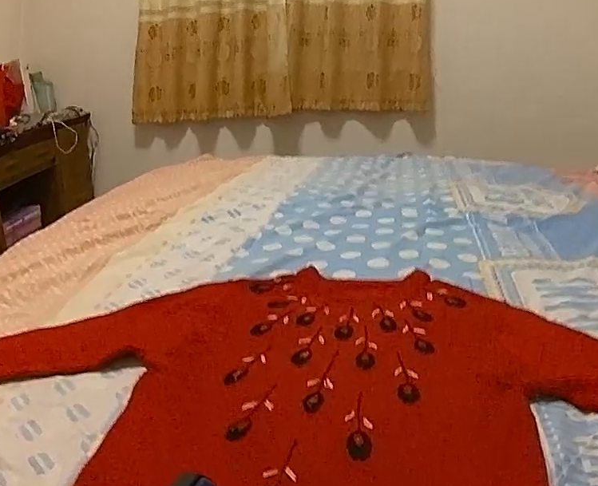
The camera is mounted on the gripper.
1. How far back from the lens is the surface at (x=388, y=306)? [metres] A rough figure will do.
0.56
2. The surface at (x=144, y=440) vs the surface at (x=5, y=337): is the first one nearer the camera? Reply YES or NO.
YES
3. Tell me the distance between the camera and the surface at (x=279, y=0). [metres] A rough figure will do.
2.18
4. Depth comparison between the surface at (x=464, y=191) and the surface at (x=280, y=408): which is farther?
surface at (x=464, y=191)
5. Tell me how far into the scene the surface at (x=99, y=144) sits, measured from the camera. [metres] A rough figure will do.
2.67
6. how far the surface at (x=280, y=408) from the surface at (x=388, y=306)
[metres] A rough figure will do.
0.21
7. If you stretched a string from the surface at (x=144, y=440) straight to the surface at (x=5, y=337), how long would it be? [metres] A rough figure will do.
0.34
8. Determine the distance from the surface at (x=99, y=144) to the surface at (x=279, y=0). [metres] A rough figure will do.
1.27
